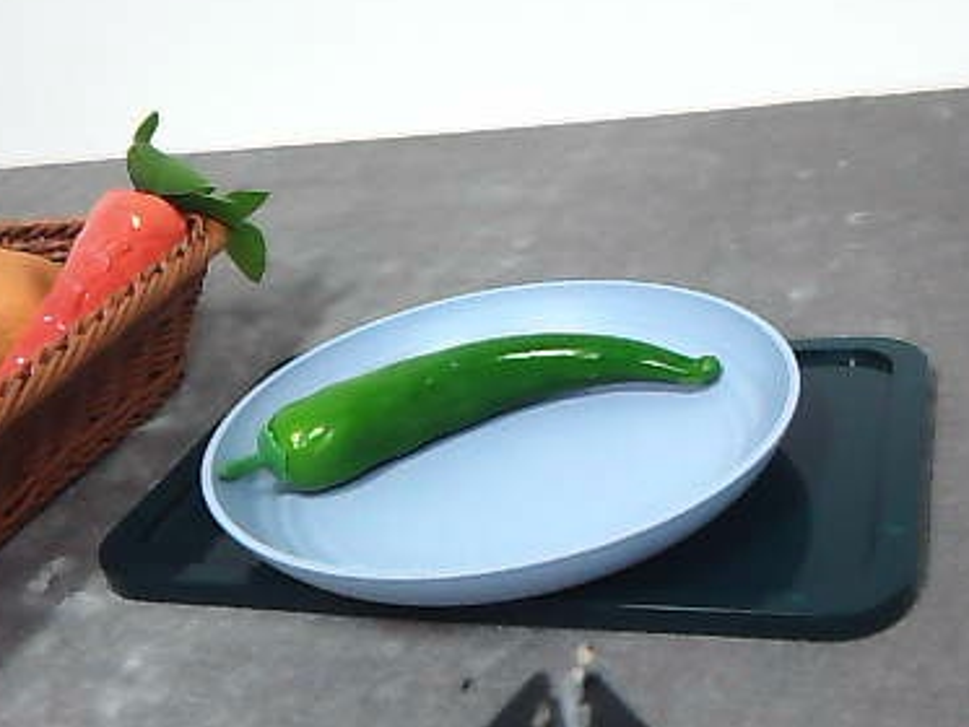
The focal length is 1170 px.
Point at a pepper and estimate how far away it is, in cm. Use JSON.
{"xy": [471, 395], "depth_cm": 42.1}
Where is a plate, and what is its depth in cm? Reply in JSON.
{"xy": [544, 510], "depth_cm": 37.8}
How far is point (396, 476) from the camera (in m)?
0.410
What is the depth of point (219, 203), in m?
0.515
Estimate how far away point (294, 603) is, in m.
0.365
